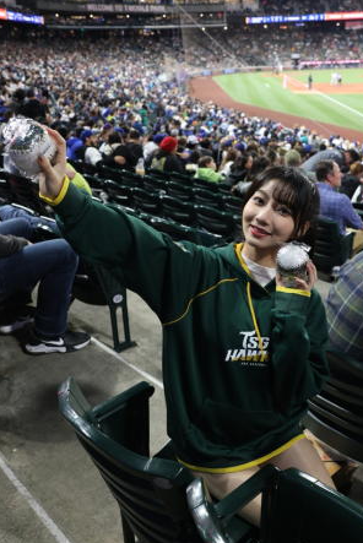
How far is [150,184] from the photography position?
8248 millimetres

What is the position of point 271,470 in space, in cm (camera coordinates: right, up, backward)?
(31, -67, -163)

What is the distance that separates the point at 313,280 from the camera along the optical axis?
2037 millimetres

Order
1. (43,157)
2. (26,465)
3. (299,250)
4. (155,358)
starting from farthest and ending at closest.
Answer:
(155,358) → (26,465) → (299,250) → (43,157)

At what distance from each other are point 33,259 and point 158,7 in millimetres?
72295

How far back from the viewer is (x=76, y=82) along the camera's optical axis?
38.0 metres

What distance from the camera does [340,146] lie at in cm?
1592

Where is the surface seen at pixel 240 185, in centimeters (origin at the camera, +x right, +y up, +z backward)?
(86, 124, -680)

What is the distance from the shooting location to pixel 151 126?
75.1 feet

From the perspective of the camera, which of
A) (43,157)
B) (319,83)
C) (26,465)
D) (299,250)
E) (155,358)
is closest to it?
(43,157)

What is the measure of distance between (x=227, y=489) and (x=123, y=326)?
2.79m

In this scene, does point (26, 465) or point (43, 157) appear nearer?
point (43, 157)

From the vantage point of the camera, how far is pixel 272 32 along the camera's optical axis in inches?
2771

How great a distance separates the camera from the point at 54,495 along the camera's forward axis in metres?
2.76

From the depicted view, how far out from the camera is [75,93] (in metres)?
28.8

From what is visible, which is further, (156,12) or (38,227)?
(156,12)

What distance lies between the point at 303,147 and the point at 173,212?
318 inches

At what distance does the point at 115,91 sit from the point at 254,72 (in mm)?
27655

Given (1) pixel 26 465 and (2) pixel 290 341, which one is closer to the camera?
(2) pixel 290 341

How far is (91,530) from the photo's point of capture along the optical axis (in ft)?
8.40

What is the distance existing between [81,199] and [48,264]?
2.27m

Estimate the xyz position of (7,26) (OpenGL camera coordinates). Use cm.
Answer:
(-2030, 2875, -5541)

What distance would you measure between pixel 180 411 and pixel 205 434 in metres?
0.18
